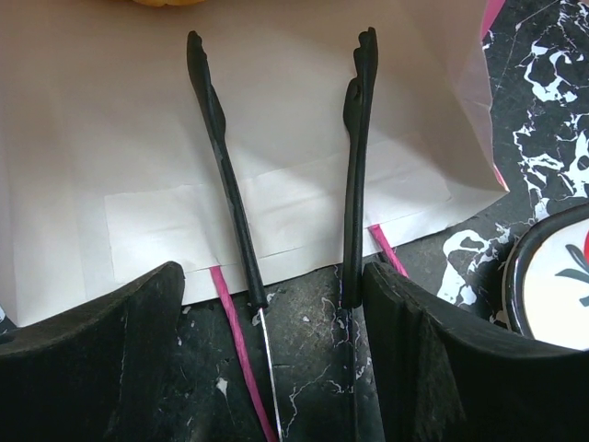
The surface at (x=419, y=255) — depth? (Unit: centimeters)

18.2

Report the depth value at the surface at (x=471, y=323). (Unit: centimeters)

8.6

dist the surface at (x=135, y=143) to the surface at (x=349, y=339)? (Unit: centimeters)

13.4

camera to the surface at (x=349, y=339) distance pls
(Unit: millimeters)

167

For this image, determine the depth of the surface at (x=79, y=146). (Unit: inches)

7.4

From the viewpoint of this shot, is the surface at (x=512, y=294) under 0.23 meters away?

Yes

